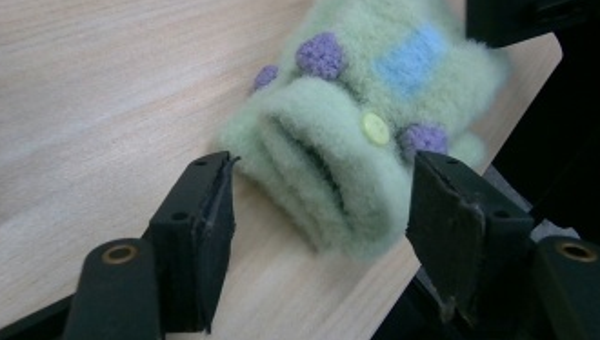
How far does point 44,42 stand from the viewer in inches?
4.70

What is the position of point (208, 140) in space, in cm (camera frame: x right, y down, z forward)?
(-3.2, -1.0, 13.6)

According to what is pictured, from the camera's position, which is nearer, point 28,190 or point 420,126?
point 28,190

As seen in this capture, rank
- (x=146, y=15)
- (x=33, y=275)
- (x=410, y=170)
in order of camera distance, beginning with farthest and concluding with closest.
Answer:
(x=146, y=15) > (x=410, y=170) > (x=33, y=275)

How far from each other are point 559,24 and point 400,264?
0.346 ft

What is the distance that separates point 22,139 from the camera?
107 millimetres

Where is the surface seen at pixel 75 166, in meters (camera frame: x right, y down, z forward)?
(-0.064, -0.001, 0.111)

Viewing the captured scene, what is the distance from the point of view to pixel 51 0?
12.6cm

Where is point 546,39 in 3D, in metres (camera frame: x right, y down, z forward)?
(0.219, -0.116, 0.346)

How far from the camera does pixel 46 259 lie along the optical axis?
0.327 ft

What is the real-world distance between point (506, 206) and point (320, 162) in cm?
6.3

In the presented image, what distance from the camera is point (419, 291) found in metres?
0.36

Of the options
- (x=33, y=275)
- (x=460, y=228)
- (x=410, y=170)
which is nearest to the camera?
(x=460, y=228)

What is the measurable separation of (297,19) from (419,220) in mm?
129

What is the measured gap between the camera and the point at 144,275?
0.199 feet

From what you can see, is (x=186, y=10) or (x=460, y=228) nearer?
(x=460, y=228)

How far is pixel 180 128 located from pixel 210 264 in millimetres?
69

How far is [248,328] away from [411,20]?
0.381ft

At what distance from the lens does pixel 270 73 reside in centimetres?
14.3

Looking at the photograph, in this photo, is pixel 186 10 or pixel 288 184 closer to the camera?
pixel 288 184

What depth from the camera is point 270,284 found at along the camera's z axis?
129 millimetres

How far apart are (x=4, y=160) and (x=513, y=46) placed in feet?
1.07

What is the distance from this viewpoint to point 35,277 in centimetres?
9.7
